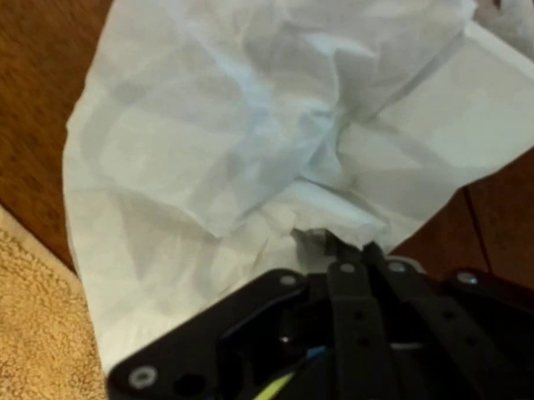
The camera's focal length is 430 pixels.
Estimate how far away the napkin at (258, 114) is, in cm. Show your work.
True size ~ 16.2 cm
Edge pixels: (64, 196), (532, 0)
Size in pixels = sqrt((532 - 64)**2 + (196 - 0)**2) = 507 px
Distance = focal length * true size / size in pixels = 430 * 16.2 / 507 = 13.7 cm
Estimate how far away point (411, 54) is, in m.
0.128
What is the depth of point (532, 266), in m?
0.183
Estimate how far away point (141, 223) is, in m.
0.148
